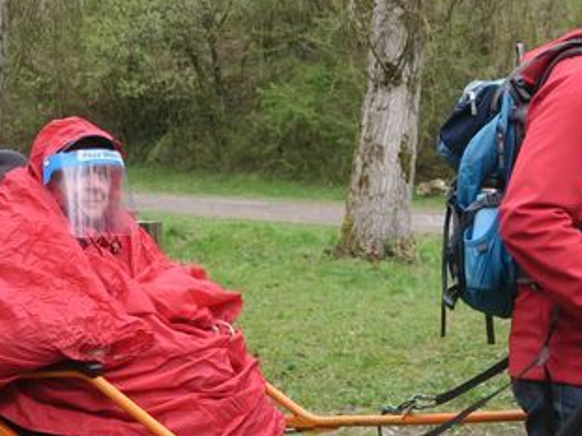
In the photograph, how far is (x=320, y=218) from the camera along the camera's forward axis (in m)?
19.7

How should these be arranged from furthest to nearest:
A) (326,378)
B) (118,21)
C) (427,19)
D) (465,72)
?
(118,21)
(465,72)
(427,19)
(326,378)

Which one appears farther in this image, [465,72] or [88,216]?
[465,72]

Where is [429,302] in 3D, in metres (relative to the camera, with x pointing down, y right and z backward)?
(0.66, 1.10, -9.89)

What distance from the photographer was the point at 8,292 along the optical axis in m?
3.34

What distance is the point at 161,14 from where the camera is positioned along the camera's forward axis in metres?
26.9

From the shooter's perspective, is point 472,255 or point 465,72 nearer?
point 472,255

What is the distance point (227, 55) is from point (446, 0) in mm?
16079

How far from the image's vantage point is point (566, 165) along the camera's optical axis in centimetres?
289

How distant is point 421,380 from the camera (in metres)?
7.26

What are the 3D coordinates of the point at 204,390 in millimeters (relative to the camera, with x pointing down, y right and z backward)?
(479, -241, -3481)

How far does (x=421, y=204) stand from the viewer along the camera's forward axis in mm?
22173

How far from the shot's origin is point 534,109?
3.02 meters

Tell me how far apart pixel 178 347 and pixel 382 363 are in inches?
168

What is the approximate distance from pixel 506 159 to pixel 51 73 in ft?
84.0

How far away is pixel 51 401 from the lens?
138 inches

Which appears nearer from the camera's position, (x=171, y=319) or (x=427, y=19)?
(x=171, y=319)

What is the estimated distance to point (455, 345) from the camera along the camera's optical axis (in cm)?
815

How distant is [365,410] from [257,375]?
10.2 feet

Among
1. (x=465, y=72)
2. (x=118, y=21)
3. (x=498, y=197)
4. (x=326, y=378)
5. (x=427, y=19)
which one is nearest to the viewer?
(x=498, y=197)

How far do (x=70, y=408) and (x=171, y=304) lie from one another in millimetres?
416

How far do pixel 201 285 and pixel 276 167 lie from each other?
77.0ft

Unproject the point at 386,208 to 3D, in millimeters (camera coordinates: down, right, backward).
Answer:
(-91, 897, -11659)
